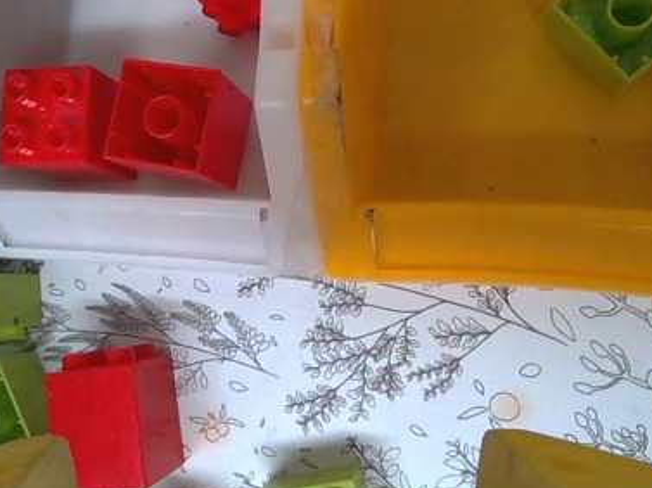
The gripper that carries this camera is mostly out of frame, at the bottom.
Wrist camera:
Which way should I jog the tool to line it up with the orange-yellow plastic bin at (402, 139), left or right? Right.
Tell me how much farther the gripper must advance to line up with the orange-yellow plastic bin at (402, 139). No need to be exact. Approximately 0.14 m.
